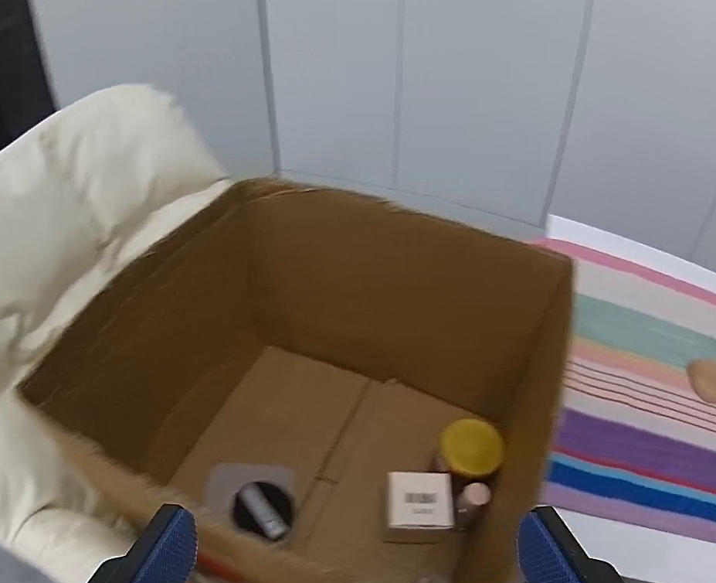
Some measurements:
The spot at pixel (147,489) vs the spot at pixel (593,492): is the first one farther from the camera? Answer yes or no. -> no
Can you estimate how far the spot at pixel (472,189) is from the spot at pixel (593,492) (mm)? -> 1135 mm
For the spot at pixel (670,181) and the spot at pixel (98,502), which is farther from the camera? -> the spot at pixel (670,181)
